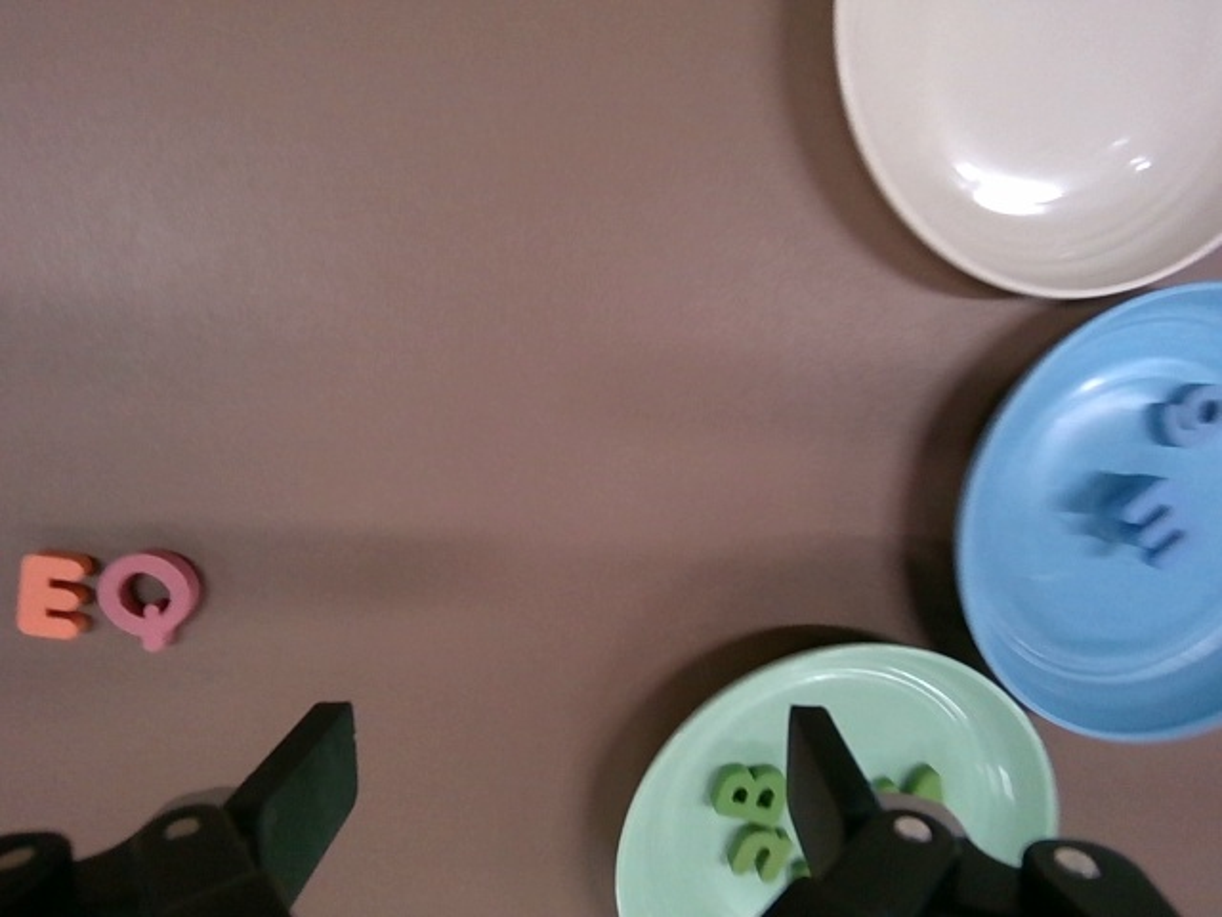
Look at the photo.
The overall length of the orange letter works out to 0.033 m.
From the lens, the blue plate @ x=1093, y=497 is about 0.325 m away.
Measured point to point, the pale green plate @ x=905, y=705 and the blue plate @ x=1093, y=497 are 0.124 m apart.
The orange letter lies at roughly 0.273 m from the camera.
